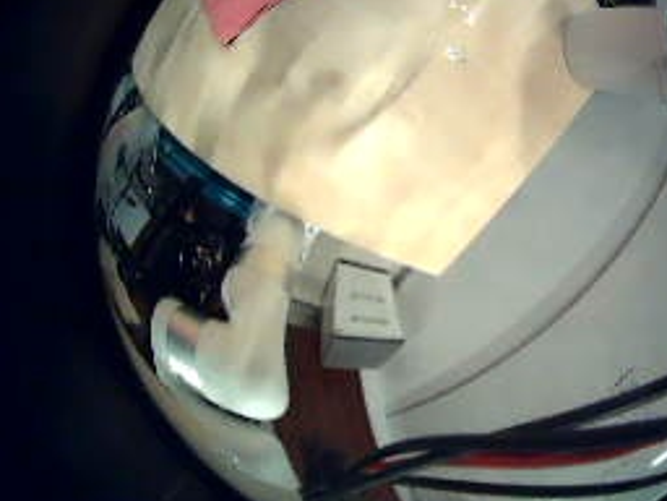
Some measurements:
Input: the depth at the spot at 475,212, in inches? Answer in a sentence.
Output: The distance between the lens and the spot at 475,212 is 11.9 inches.
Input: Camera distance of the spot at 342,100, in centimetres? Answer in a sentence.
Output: The spot at 342,100 is at a depth of 22.8 centimetres.
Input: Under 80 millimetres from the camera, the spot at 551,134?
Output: No.
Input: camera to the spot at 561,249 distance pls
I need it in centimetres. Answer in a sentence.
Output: Seen from the camera, the spot at 561,249 lies at a depth of 36.1 centimetres.
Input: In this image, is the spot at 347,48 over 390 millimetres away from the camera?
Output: No.
